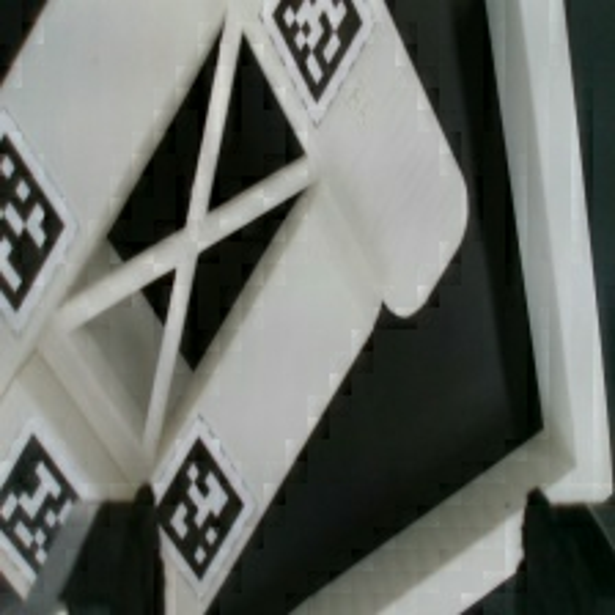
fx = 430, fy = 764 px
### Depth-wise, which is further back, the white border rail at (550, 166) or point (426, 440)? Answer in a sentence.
That would be point (426, 440).

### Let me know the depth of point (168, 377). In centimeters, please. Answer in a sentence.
The camera is 14.0 centimeters from point (168, 377).

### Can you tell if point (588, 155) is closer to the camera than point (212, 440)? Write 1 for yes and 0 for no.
0

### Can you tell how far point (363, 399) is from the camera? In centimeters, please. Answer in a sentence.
The camera is 24.5 centimeters from point (363, 399).

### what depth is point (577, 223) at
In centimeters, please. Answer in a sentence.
I'd say 21.7 centimeters.

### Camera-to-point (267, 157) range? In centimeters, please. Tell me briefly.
Looks like 22.1 centimeters.

